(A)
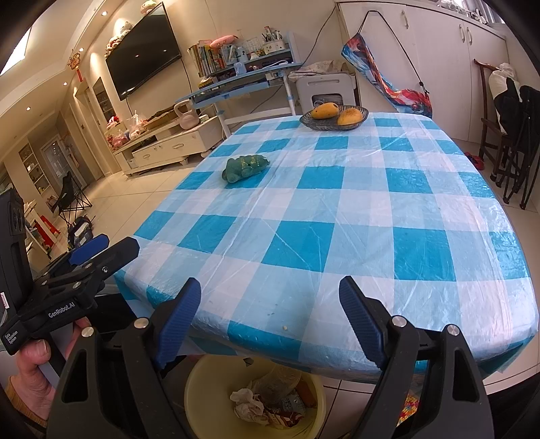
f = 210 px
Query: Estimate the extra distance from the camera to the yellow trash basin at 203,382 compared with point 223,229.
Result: About 4.5 cm.
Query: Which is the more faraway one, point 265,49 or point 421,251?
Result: Point 265,49.
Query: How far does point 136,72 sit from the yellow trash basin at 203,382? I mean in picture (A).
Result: About 267.5 cm.
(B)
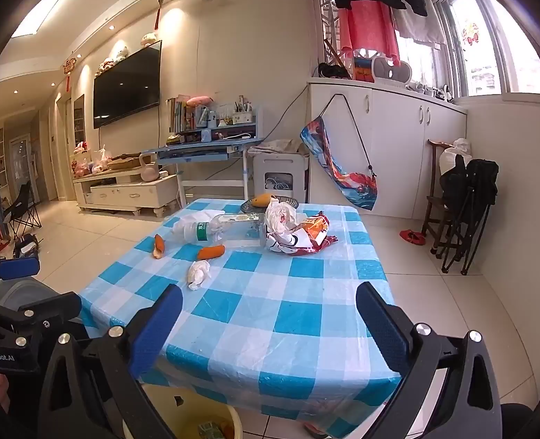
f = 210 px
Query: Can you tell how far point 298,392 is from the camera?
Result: About 16.7 cm.
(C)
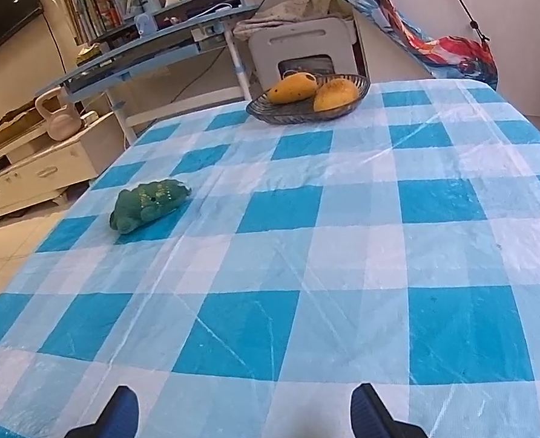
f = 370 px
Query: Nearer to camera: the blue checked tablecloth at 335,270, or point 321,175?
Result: The blue checked tablecloth at 335,270.
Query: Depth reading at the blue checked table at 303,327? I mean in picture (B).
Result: About 23.3 cm.
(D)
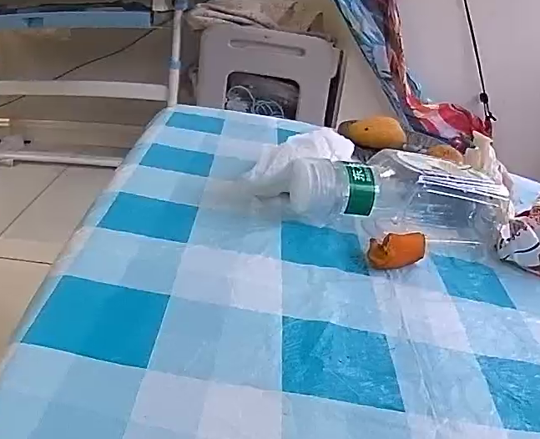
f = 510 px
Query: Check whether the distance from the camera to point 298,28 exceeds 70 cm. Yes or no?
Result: Yes.
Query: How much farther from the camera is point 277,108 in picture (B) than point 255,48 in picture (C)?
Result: 21.8 cm.
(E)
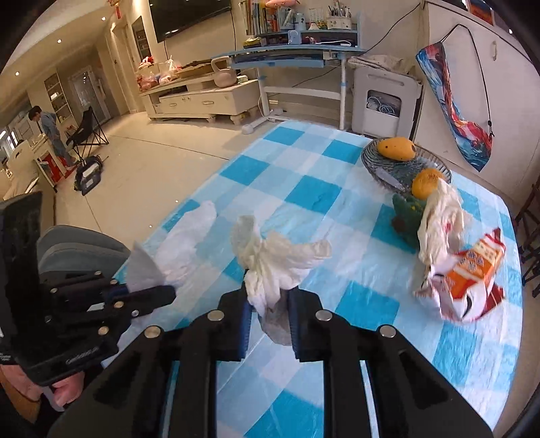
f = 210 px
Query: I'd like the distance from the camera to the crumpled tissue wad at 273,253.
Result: About 11.0 cm.
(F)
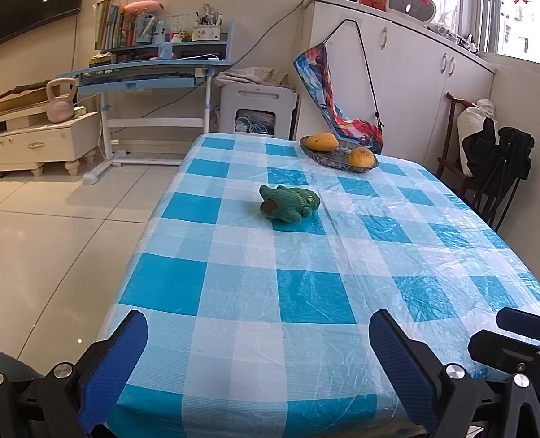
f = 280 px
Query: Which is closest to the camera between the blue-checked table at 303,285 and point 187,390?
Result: Point 187,390.
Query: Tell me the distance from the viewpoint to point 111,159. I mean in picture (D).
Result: About 155.7 cm.
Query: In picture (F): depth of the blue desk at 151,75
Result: About 103.0 cm.
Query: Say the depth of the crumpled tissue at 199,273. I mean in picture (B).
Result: About 31.8 cm.
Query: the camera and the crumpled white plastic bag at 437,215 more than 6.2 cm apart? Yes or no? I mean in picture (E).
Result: Yes.
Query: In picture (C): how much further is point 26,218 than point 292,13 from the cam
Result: About 54.0 cm.
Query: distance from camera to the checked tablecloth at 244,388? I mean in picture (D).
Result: About 20.1 cm.
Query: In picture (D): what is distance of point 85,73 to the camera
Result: About 158.0 cm.
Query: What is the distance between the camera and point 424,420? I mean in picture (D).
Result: About 20.5 cm.
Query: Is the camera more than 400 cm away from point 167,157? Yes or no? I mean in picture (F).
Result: No.
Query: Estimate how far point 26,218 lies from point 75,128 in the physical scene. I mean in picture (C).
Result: About 68.3 cm.
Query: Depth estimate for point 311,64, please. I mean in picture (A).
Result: About 111.4 cm.
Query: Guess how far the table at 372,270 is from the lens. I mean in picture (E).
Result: About 17.9 cm.
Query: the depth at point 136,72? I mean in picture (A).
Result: About 144.6 cm.
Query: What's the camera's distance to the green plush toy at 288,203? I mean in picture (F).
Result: About 28.0 cm.
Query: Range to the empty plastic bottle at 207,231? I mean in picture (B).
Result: About 39.9 cm.
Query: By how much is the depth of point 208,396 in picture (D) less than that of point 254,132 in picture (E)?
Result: 114.3 cm.
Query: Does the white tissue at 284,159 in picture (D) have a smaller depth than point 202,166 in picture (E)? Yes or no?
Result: Yes.
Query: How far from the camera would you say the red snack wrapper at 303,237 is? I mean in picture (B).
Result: About 37.4 cm.
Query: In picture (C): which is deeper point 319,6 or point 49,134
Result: Point 49,134.
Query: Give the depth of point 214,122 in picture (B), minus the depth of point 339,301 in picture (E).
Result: 141.6 cm.
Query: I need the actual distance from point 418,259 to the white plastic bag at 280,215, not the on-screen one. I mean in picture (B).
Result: About 109.8 cm.
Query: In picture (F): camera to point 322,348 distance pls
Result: About 16.2 cm.
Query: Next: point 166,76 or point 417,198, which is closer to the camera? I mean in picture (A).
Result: Point 417,198.
